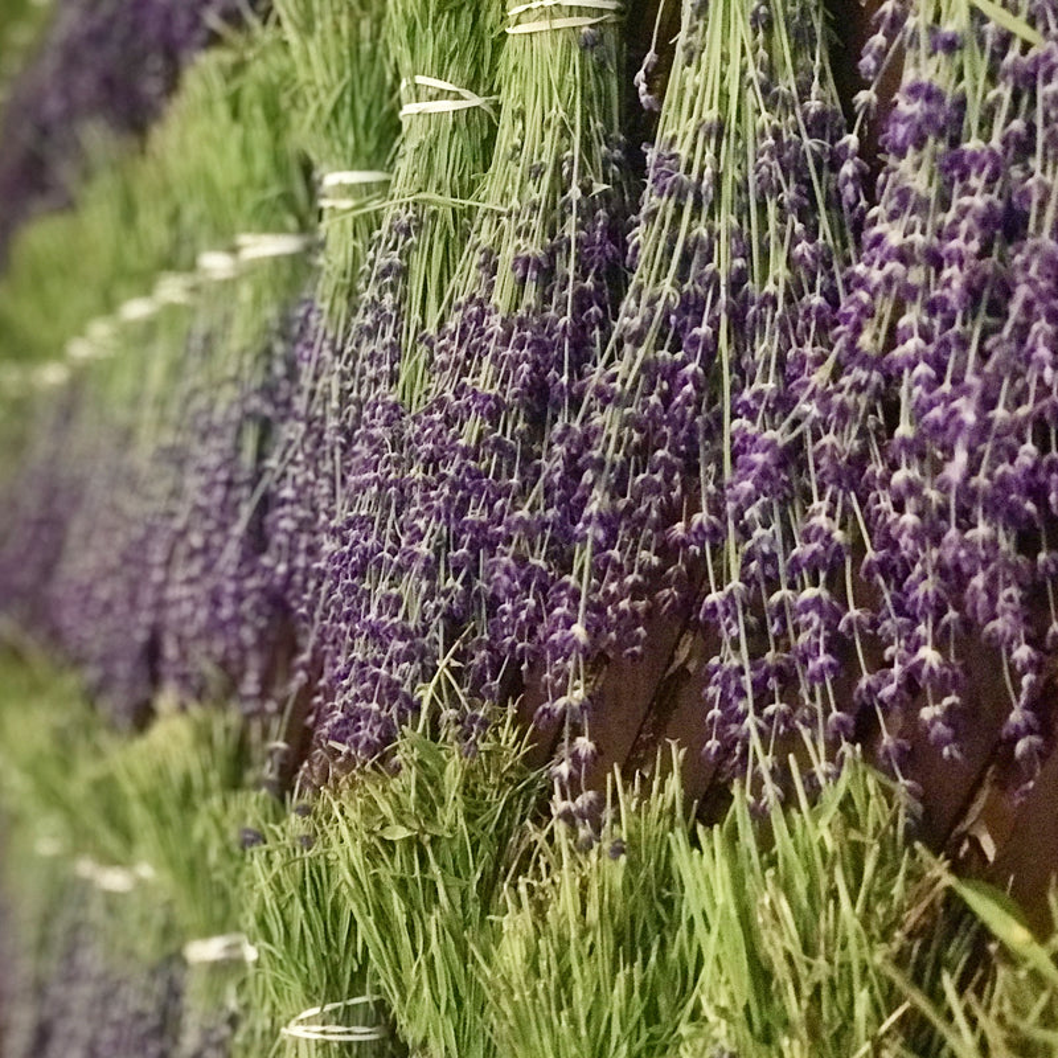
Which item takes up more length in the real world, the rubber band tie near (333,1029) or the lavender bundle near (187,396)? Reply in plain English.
The lavender bundle is bigger in reality.
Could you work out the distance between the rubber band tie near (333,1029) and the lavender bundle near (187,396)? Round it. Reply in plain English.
Somewhere around 0.37 m.
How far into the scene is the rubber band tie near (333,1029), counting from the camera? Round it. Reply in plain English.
0.72 m or so.
